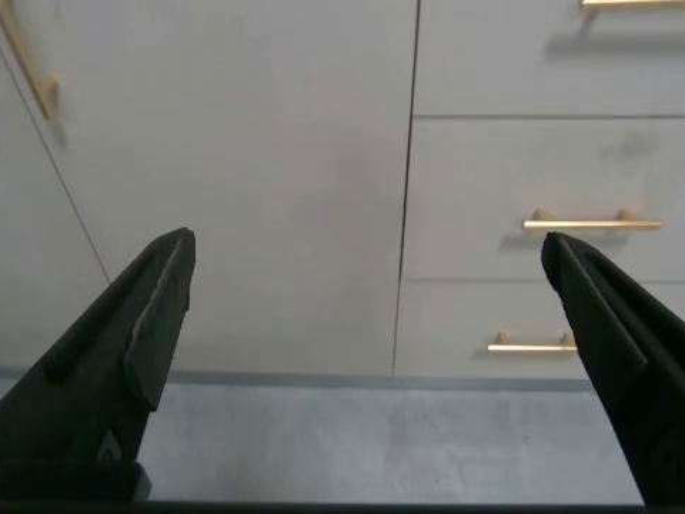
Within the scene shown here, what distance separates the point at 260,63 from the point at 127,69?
13.6 cm

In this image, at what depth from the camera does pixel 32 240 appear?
635 millimetres

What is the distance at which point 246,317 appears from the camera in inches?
28.98

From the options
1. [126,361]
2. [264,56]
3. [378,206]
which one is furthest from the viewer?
[378,206]

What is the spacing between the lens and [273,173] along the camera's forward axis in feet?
1.772

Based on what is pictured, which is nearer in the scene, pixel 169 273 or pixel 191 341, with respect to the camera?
pixel 169 273

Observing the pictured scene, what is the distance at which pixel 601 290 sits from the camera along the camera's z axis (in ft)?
0.322

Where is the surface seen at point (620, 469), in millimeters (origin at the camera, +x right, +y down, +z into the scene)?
(437, 334, 724)

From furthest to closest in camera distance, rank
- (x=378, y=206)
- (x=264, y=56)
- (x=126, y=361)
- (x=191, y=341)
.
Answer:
(x=191, y=341) → (x=378, y=206) → (x=264, y=56) → (x=126, y=361)

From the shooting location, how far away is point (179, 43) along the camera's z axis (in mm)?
441

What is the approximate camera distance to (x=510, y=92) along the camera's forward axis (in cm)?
46.3

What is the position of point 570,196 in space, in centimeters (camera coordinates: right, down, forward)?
(27.0, -7.2, 54.6)

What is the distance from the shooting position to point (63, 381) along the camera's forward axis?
7.7cm

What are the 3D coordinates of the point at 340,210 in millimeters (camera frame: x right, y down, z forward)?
(-1, -57, 574)

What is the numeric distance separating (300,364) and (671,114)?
636 millimetres

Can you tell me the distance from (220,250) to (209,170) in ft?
0.423

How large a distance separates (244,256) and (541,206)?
0.386 m

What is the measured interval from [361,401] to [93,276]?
1.562 feet

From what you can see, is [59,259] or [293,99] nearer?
[293,99]

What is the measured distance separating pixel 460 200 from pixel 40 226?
21.67 inches

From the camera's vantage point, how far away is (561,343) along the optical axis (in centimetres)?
74.1

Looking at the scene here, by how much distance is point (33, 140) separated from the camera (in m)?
0.525
